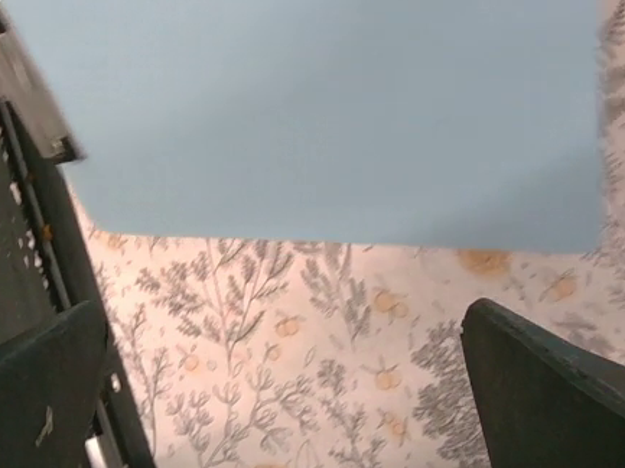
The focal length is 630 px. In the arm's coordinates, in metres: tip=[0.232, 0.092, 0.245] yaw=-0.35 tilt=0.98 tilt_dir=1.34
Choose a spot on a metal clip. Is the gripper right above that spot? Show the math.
Metal clip: pixel (19, 85)
Where the gripper would land: (360, 304)
Gap right in the image ≈ -0.183 m
Gap up in the image ≈ 0.126 m
Image right, in the arm's axes = (cos(yaw), sin(yaw)) = (cos(-0.35), sin(-0.35)) = (0.939, -0.343)
Image up, in the arm's axes = (-sin(yaw), cos(yaw)) = (0.343, 0.939)
Move = gap right × image right + gap up × image up = -0.183 × (0.939, -0.343) + 0.126 × (0.343, 0.939) = (-0.129, 0.181) m
Target = tip + move = (0.232, 0.092) + (-0.129, 0.181) = (0.103, 0.273) m
Length of the move = √((-0.129)² + 0.181²) = 0.222 m
Lined up (within 0.02 m)? 0.222 ≥ 0.02, so no
